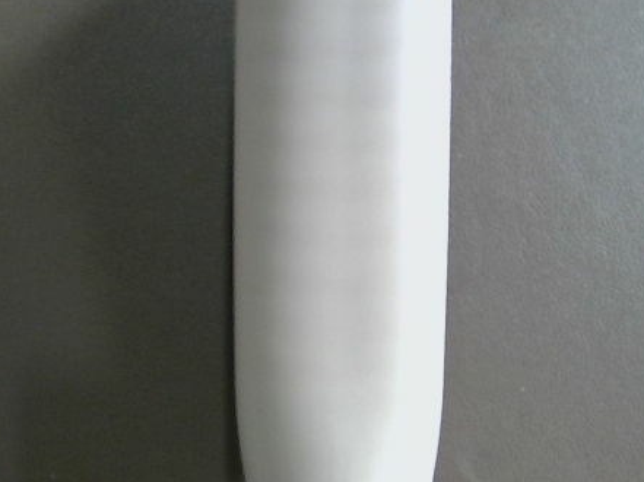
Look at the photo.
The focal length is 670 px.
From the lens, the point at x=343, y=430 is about 10 cm away.
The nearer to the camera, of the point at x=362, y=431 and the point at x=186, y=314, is the point at x=362, y=431.
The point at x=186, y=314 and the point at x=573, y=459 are 11 cm apart.
